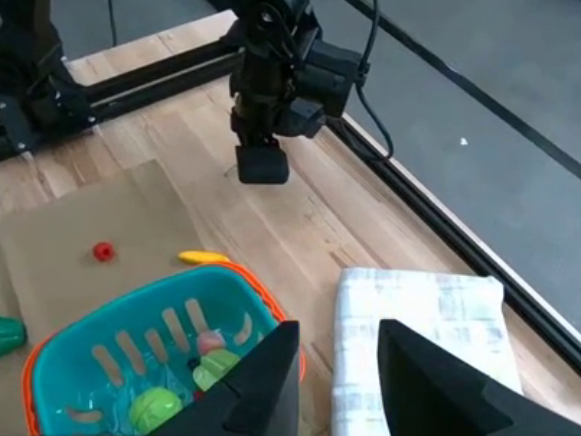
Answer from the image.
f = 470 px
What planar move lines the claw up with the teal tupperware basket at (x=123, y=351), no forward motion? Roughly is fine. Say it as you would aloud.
Eight inches to the left, eight inches down.

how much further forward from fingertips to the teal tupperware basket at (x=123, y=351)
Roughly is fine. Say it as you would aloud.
Thirteen inches.

